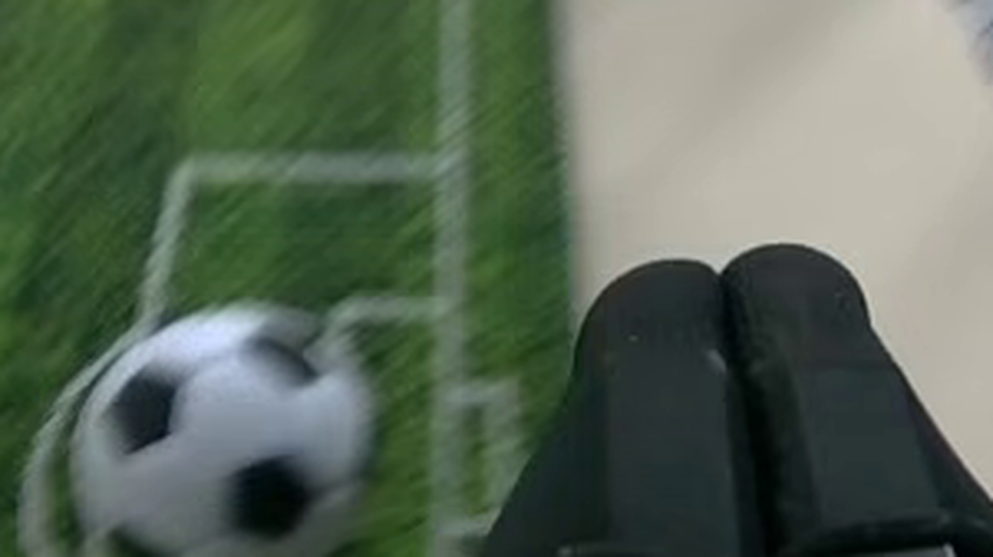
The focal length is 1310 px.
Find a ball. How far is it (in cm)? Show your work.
Location: (222, 446)
Edges: (70, 453), (374, 453)
Size in the image = 374 - 70 = 304 px
True size ≈ 2.4 cm
Distance = focal length · true size / size in the image = 1310 · 2.4 / 304 = 10.3 cm
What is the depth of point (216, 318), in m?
0.110
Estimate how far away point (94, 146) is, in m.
0.147
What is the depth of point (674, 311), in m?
0.095
